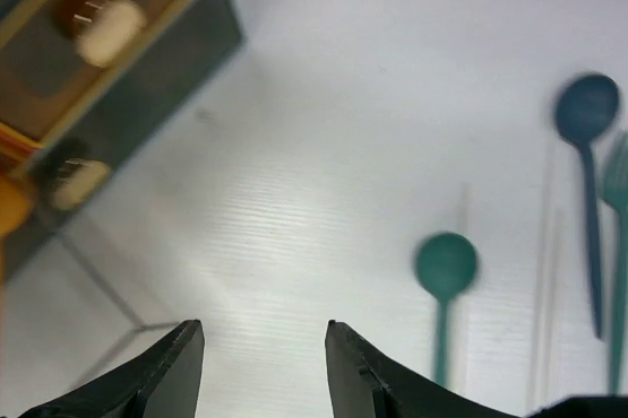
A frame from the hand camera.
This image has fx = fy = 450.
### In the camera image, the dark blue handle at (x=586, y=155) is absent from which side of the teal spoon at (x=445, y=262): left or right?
Left

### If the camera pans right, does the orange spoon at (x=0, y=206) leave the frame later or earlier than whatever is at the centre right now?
Earlier

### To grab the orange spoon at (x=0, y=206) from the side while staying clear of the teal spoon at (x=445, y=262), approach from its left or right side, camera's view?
Left

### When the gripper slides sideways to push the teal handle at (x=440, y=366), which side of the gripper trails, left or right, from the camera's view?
Left

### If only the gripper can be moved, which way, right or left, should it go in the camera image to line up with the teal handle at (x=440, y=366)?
Right

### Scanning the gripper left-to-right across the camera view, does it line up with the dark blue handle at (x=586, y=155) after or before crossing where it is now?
After

